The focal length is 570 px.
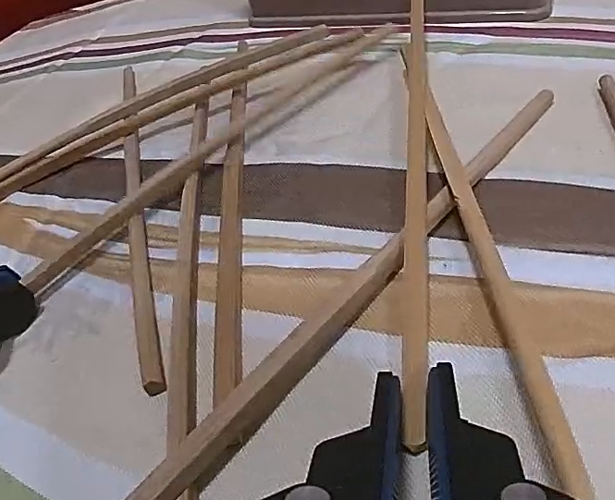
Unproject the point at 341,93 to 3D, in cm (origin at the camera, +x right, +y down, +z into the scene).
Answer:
(1.4, -6.9, 24.5)

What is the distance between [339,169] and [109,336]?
0.10 m

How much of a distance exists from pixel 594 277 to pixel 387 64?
0.16 meters

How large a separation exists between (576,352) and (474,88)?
0.13 m

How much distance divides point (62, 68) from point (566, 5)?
35.6cm

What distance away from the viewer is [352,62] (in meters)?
0.27

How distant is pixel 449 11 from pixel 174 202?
179mm

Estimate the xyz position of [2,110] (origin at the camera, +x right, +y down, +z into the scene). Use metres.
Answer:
(-0.232, -0.101, 0.371)

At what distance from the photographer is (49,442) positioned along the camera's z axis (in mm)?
149

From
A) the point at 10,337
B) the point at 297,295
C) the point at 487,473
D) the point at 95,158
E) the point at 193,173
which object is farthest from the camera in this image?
the point at 95,158

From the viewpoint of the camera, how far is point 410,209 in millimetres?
168

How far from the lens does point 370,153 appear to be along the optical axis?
205 mm

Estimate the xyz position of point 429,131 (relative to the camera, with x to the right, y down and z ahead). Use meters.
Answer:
(0.044, -0.043, 0.200)

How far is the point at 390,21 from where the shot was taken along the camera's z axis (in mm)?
292

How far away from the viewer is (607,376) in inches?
4.66

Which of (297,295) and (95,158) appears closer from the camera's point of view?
(297,295)

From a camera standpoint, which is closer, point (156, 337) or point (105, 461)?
point (105, 461)

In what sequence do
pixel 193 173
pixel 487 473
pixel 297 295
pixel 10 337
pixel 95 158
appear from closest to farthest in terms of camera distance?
1. pixel 487 473
2. pixel 297 295
3. pixel 10 337
4. pixel 193 173
5. pixel 95 158

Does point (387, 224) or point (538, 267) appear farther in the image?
point (387, 224)

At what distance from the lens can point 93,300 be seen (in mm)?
188

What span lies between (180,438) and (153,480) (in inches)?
0.59

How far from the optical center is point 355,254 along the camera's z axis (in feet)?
0.56

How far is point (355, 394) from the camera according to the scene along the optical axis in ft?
0.45
